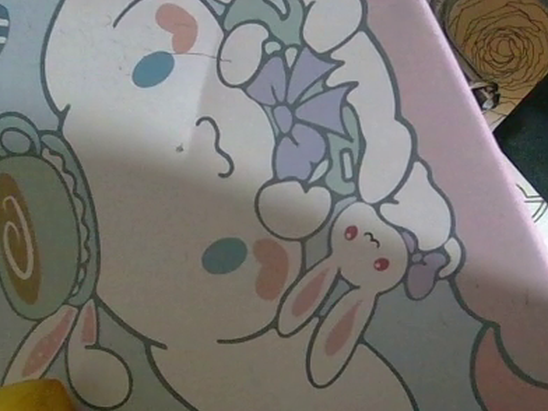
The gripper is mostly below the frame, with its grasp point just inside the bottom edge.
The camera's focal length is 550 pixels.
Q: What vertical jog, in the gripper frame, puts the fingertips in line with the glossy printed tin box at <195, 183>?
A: 3.7 centimetres up.
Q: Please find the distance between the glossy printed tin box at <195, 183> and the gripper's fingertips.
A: 4.5 centimetres.
